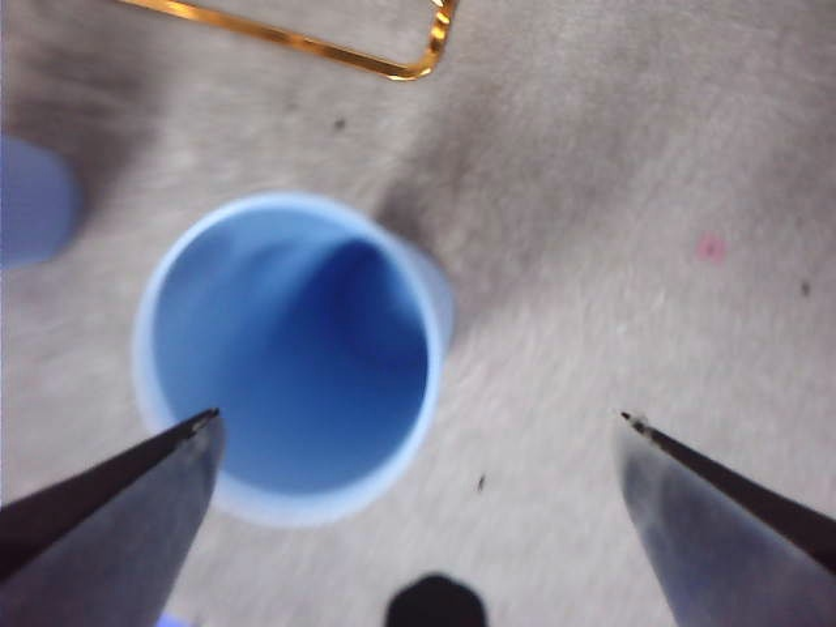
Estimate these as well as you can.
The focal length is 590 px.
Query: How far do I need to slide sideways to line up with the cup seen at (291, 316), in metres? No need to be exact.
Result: left by 0.05
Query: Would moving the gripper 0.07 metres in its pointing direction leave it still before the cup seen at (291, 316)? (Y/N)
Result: Y
